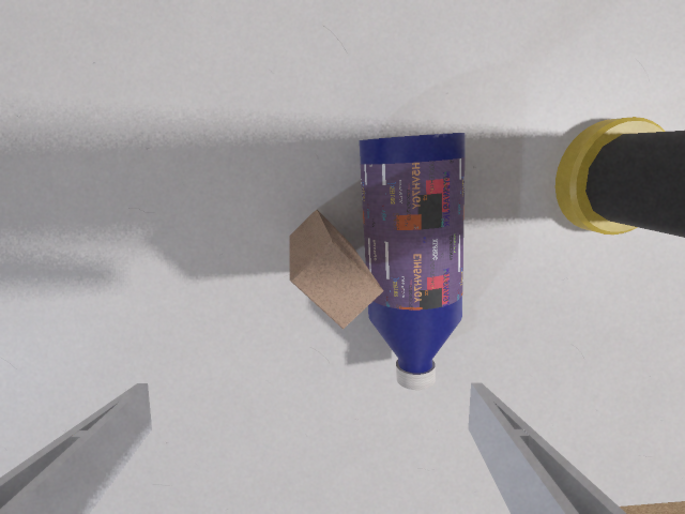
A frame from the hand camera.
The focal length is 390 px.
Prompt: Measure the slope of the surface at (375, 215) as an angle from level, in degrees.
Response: 62 degrees

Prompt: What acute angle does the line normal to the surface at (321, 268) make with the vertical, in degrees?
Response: 0 degrees

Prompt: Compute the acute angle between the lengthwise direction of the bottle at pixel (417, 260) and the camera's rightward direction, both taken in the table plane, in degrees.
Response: 86 degrees

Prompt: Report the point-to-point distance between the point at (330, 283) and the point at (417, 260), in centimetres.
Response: 7.3 centimetres

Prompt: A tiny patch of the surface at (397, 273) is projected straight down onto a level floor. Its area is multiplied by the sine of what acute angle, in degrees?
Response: 55 degrees

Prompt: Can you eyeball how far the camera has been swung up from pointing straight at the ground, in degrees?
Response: 17 degrees

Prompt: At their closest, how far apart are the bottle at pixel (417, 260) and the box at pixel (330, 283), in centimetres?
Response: 0.5 centimetres

